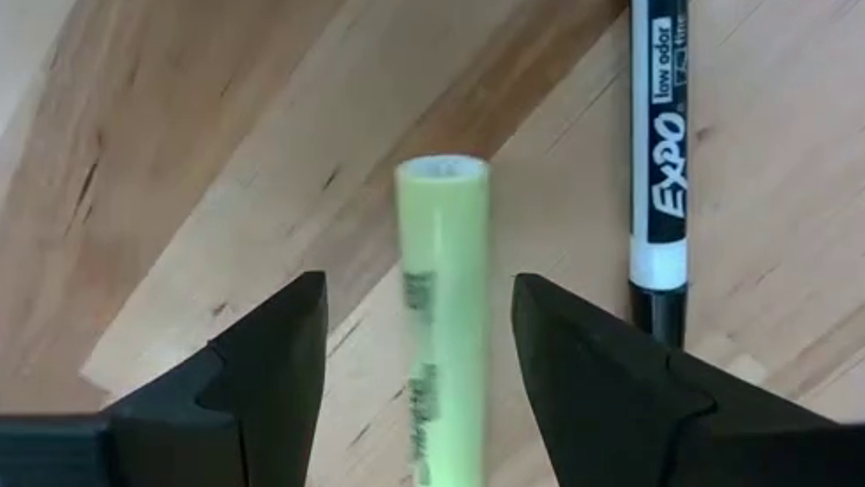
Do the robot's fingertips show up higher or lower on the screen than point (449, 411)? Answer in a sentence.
The robot's fingertips are higher in the picture.
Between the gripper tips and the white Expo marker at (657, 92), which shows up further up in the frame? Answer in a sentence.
In the frame, the white Expo marker at (657, 92) appears further up.
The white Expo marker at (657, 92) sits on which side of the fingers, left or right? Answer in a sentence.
With respect to the fingers, the white Expo marker at (657, 92) is located on the right.
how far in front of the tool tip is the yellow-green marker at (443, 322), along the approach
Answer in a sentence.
Depth-wise, along the approach, the yellow-green marker at (443, 322) lies in front of the fingers by 7 mm.
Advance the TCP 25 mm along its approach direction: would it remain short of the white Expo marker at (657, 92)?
no
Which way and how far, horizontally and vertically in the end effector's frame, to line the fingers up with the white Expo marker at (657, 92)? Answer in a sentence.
Move the gripper 43 mm to the right and 38 mm up.
